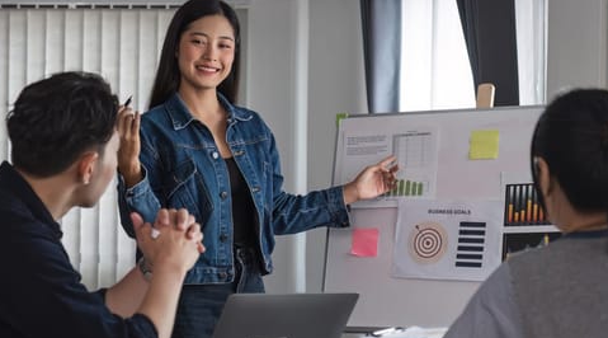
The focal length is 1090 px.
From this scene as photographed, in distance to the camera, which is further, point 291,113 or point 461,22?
point 291,113

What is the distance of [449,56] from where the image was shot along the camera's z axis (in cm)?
466

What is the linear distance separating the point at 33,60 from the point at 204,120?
10.1ft

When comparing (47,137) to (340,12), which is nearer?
(47,137)

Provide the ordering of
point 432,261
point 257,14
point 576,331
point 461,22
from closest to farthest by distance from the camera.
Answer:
1. point 576,331
2. point 432,261
3. point 461,22
4. point 257,14

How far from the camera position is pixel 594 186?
1565 millimetres

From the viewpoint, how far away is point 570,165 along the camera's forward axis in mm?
1572

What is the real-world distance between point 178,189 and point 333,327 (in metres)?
0.83

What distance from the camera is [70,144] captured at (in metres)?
1.77

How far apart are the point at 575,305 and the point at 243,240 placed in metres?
1.46

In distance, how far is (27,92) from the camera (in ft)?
5.73

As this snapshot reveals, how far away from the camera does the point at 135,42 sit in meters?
5.80

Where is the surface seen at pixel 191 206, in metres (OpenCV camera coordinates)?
(-0.30, 0.10, 2.86)

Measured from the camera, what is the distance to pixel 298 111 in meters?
5.61

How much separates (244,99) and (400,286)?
9.78ft

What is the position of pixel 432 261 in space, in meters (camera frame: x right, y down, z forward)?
(0.35, 0.25, 2.99)

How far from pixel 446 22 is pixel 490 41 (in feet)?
2.59

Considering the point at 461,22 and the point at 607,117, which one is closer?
the point at 607,117

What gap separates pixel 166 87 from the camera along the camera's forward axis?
299cm

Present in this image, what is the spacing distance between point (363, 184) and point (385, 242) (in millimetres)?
173

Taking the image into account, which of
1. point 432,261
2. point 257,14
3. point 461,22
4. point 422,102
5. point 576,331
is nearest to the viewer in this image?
point 576,331

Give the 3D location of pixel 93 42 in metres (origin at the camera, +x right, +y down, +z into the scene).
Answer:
(-1.12, -0.67, 5.79)

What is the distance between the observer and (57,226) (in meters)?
1.79
